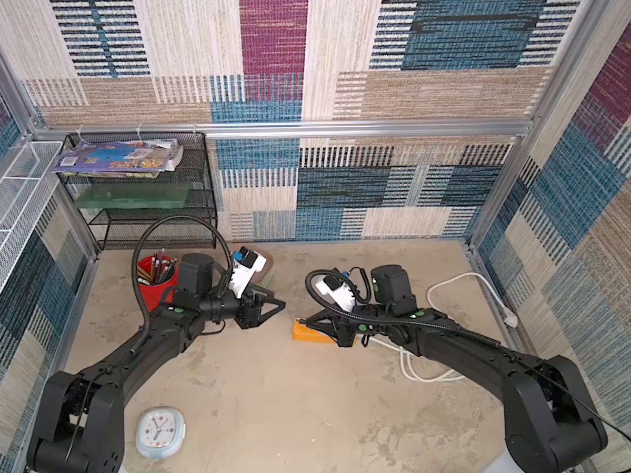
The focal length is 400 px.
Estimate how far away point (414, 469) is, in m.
0.823
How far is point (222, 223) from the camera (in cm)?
121.0
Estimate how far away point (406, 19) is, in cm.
79.2
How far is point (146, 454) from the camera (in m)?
0.821
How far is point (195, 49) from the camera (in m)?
0.827
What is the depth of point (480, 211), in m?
1.192
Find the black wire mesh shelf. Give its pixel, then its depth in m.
(176, 207), 0.951 m
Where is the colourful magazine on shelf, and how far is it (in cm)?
(146, 158), 83.0 cm
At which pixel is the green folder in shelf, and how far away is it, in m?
(98, 195), 1.008 m
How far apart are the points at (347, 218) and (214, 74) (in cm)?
55.8
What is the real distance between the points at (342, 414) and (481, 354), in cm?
41.7
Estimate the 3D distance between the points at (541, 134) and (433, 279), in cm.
43.1
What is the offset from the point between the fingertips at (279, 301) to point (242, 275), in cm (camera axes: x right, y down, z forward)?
-7.1, -5.2, -7.7
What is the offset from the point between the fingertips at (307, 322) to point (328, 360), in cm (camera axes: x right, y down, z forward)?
6.4, 10.6, 12.9
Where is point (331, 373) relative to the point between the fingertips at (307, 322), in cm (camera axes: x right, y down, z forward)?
6.9, 13.4, 10.9
